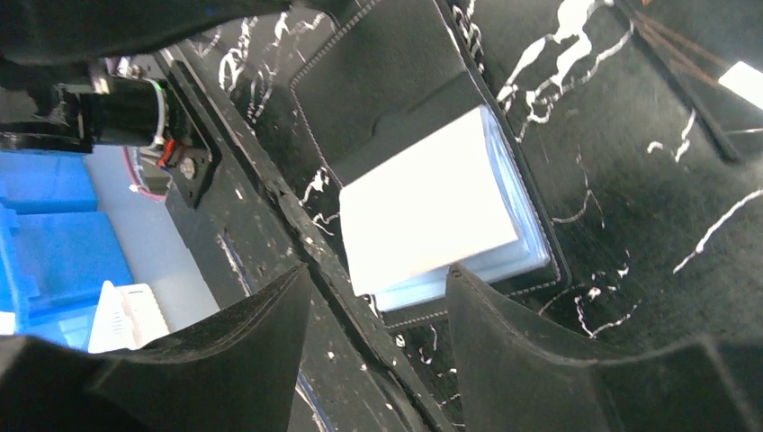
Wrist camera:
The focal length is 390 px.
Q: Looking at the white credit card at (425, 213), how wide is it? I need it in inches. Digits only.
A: 2.3
